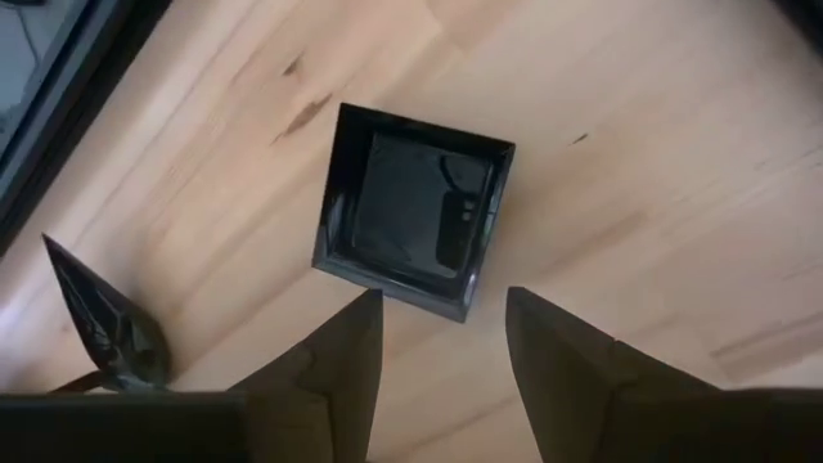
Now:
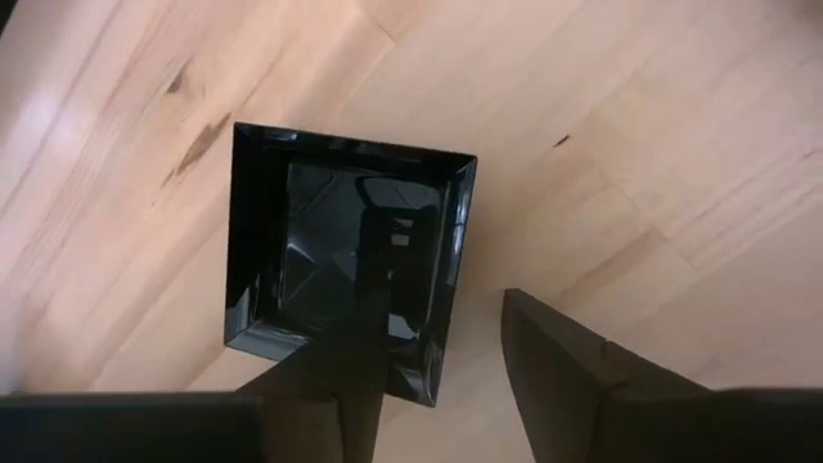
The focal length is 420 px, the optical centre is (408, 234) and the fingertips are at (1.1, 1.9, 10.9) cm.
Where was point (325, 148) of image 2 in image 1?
[403, 127]
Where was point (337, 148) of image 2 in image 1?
[412, 128]
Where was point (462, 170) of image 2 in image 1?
[503, 153]
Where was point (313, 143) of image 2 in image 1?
[395, 122]
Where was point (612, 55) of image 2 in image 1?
[628, 76]
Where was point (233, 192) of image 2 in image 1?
[333, 153]
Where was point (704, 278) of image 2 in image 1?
[675, 250]
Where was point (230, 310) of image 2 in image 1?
[319, 241]
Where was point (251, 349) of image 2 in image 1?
[333, 271]
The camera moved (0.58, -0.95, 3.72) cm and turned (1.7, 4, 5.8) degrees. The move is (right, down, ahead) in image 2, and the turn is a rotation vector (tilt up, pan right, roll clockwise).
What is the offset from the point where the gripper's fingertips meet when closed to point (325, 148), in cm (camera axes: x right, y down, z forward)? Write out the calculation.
In image 1: (403, 127)
Lens distortion: small
With the camera's turn undone = (403, 127) rotated by (-1.7, -4, -5.8) degrees = (364, 142)
Disparity in x = 364 - 325 = 39 px
Pixels from centre = 364 - 408 = -44 px
Depth = (focal length * move right - pixels from centre * move ahead) / disparity = (420 * 0.58 - (-44) * 3.72) / 39 = (243.6 - (-163.68)) / 39 = 407.28 / 39 = 10.4 cm
Right of the camera = (x - centre x) * depth / focal length = (325 - 408) * 10.4 / 420 = -2.1 cm
Down from the camera = (y - centre y) * depth / focal length = (148 - 234) * 10.4 / 420 = -2.1 cm
Offset = (right, down, depth) - fingertips = (-2.1, -2.1, 10.4) - (1.1, 1.9, 10.9) = (-3.2, -4.0, -0.5) cm
Between the fingers? no
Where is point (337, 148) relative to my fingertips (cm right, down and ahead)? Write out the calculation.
In image 1: (412, 128)
Lens distortion: small
With the camera's turn undone = (412, 128) rotated by (-1.7, -4, -5.8) degrees = (373, 143)
Disparity in x = 373 - 337 = 36 px
Pixels from centre = 373 - 408 = -35 px
Depth = (focal length * move right - pixels from centre * move ahead) / disparity = (420 * 0.58 - (-35) * 3.72) / 36 = (243.6 - (-130.2)) / 36 = 373.8 / 36 = 10.4 cm
Right of the camera = (x - centre x) * depth / focal length = (337 - 408) * 10.4 / 420 = -1.8 cm
Down from the camera = (y - centre y) * depth / focal length = (148 - 234) * 10.4 / 420 = -2.1 cm
Offset = (right, down, depth) - fingertips = (-1.8, -2.1, 10.4) - (1.1, 1.9, 10.9) = (-2.9, -4.0, -0.5) cm
Between the fingers? no
